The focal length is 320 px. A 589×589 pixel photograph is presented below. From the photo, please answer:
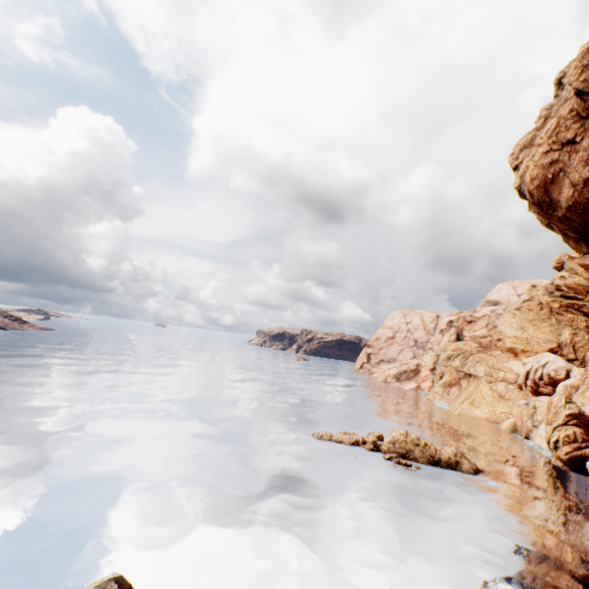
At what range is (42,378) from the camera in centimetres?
4747

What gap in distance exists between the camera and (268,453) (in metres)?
30.6

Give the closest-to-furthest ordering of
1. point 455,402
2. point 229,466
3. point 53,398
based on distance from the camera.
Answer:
point 229,466
point 53,398
point 455,402

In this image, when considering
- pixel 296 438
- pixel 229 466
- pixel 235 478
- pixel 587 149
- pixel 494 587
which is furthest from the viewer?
pixel 296 438

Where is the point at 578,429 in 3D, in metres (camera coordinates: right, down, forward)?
(33.01, 15.75, 38.66)

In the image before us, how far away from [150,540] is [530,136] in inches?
1507

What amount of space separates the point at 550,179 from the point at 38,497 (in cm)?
3832

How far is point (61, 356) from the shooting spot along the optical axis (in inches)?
2740

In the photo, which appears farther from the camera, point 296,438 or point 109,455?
point 296,438

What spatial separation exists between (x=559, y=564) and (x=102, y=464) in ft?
100

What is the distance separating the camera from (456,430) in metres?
50.5

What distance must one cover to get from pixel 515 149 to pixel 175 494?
124ft

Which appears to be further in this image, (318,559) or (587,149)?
(587,149)

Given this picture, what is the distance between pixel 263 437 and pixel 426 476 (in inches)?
640

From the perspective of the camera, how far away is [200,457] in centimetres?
2753

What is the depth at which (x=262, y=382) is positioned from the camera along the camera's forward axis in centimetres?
7077

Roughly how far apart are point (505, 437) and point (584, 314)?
2531 centimetres

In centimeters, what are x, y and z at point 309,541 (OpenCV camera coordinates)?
(78, 1399, 1848)

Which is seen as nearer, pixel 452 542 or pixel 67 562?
pixel 67 562

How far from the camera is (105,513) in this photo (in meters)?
18.3

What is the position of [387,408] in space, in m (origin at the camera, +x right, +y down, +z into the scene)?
(17.17, 21.23, 60.70)

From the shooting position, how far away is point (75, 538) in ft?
52.5

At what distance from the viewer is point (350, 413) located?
52.3 metres
